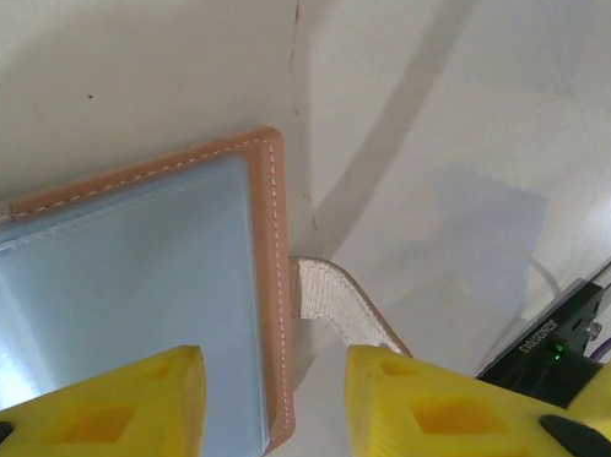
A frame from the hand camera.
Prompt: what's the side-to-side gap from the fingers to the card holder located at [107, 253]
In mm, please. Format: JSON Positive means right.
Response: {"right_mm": -31}

